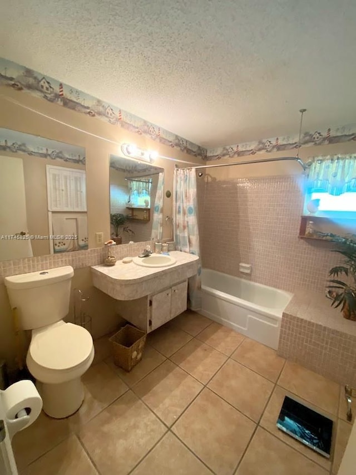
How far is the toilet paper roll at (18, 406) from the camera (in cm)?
64.5
